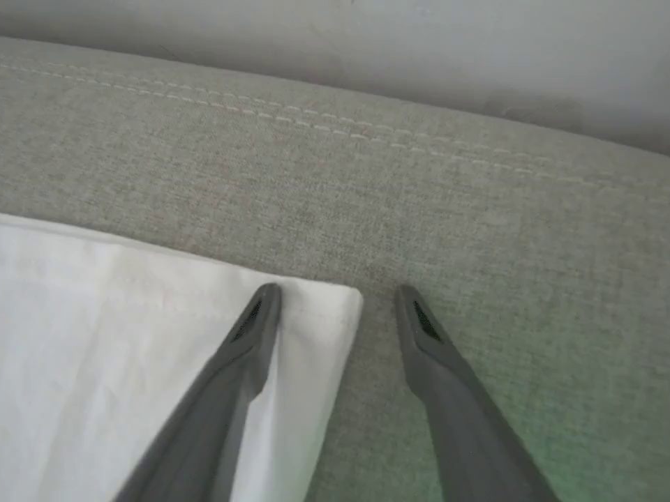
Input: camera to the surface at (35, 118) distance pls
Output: ~14.7 centimeters
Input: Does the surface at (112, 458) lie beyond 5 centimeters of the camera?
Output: Yes
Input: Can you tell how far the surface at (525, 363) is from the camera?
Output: ~9.9 centimeters
